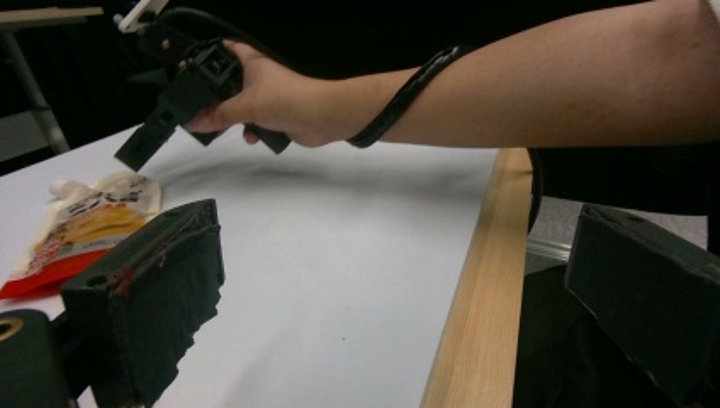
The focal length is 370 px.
(1) I'd like the distance from the camera to the surface at (x=17, y=97). In millimetres, please. Roughly is fine. Spell it out.
Solution: one thousand five hundred ninety-one millimetres
(2) Which object lies further away from the lens, the surface at (x=693, y=130) or the pouch at (x=84, y=225)?
Solution: the pouch at (x=84, y=225)
(3) Please report the distance between the lens and the surface at (x=185, y=82). In millimetres, please. Roughly is fine. Spell it out.
Solution: two hundred ninety-nine millimetres
(4) How far does the surface at (x=435, y=286) lie from the point of view of this shot? In millimetres, please. Roughly is fine. Spell it out.
Solution: two hundred forty-eight millimetres
(5) Which is closer: the surface at (x=691, y=155), the surface at (x=508, y=179)?
Solution: the surface at (x=691, y=155)
(6) camera to the surface at (x=393, y=209) distance pls
In millimetres, please. Roughly is fine. Spell it out.
Solution: three hundred twenty-nine millimetres
(7) Distance from the surface at (x=693, y=130) to the pouch at (x=84, y=225)? In millimetres, please. Roughly is fine. Spell it out.
Solution: four hundred thirty-four millimetres
